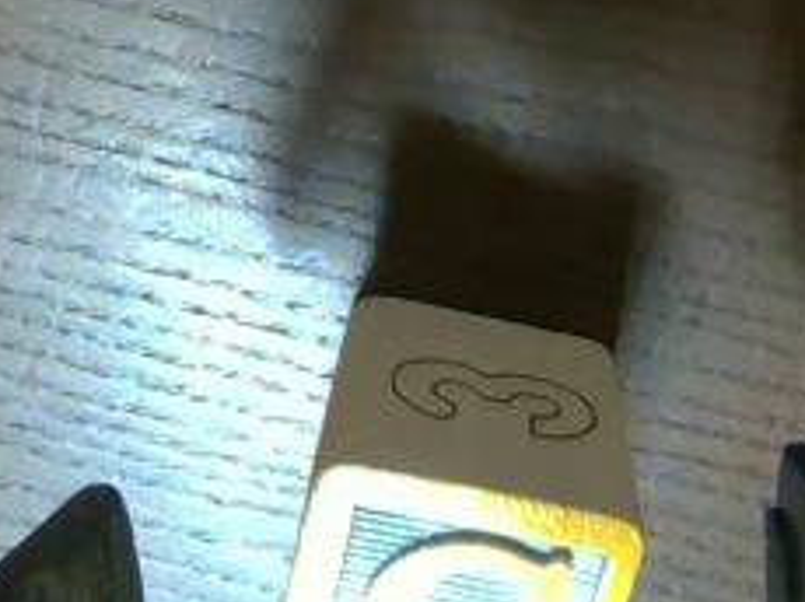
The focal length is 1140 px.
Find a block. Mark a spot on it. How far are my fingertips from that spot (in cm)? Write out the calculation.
Where the fingertips would meet: at (420, 566), depth: about 9.5 cm
Block: at (470, 554), depth: about 9.9 cm
Ahead = object depth - fingertip depth = 9.9 - 9.5 = 0.4 cm
Right of the fingertips: about 0.4 cm
Down from the fingertips: about 0.1 cm
Distance = sqrt(ahead^2 + right^2 + down^2) = sqrt(0.4^2 + 0.4^2 + 0.1^2) = 0.6 cm
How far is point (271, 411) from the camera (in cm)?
13.1
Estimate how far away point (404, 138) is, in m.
0.119
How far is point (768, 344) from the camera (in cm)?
12.4
